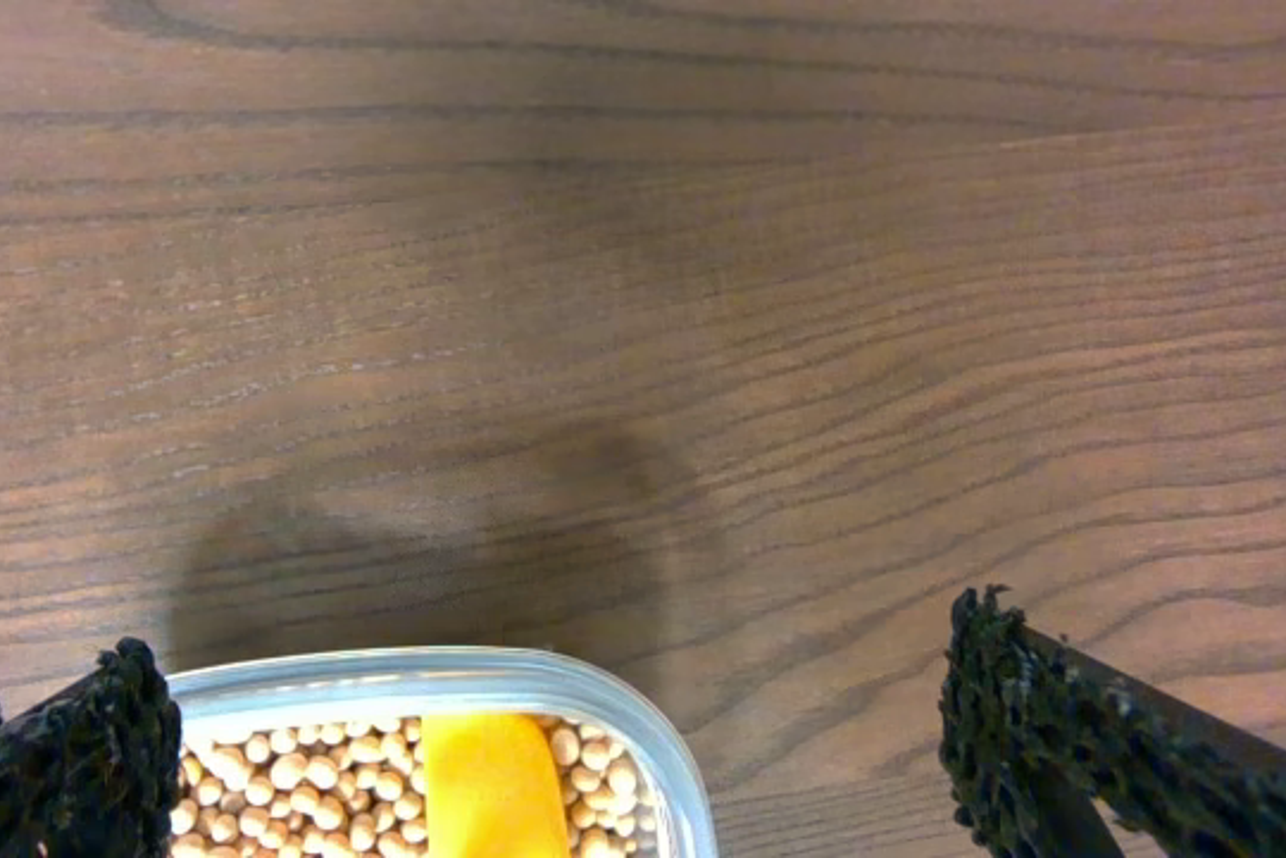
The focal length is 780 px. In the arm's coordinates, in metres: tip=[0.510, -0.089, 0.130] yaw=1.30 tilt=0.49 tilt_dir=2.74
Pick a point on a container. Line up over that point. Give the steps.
Container: pixel (417, 680)
Going straight down, the gripper lands at: (506, 567)
Gap right in the image ~ -0.020 m
Gap up in the image ~ -0.015 m
Image right, in the arm's axes = (cos(yaw), sin(yaw)) = (cos(1.30), sin(1.30)) = (0.267, 0.964)
Image up, in the arm's axes = (-sin(yaw), cos(yaw)) = (-0.964, 0.267)
Move = gap right * image right + gap up * image up = -0.020 * (0.267, 0.964) + (-0.015) * (-0.964, 0.267) = (0.009, -0.023) m
Goal = tip + move = (0.510, -0.089) + (0.009, -0.023) = (0.519, -0.112) m
Length of the move = sqrt(0.009**2 + (-0.023)**2) = 0.025 m
Already lined up (within 0.02 m)? 0.025 >= 0.02, so no
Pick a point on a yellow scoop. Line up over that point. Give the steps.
Yellow scoop: pixel (491, 778)
Going straight down, the gripper lands at: (506, 567)
Gap right in the image ~ -0.004 m
Gap up in the image ~ -0.037 m
Image right, in the arm's axes = (cos(yaw), sin(yaw)) = (cos(1.30), sin(1.30)) = (0.267, 0.964)
Image up, in the arm's axes = (-sin(yaw), cos(yaw)) = (-0.964, 0.267)
Move = gap right * image right + gap up * image up = -0.004 * (0.267, 0.964) + (-0.037) * (-0.964, 0.267) = (0.035, -0.014) m
Goal = tip + move = (0.510, -0.089) + (0.035, -0.014) = (0.545, -0.103) m
Length of the move = sqrt(0.035**2 + (-0.014)**2) = 0.038 m
Already lined up (within 0.02 m)? 0.038 >= 0.02, so no
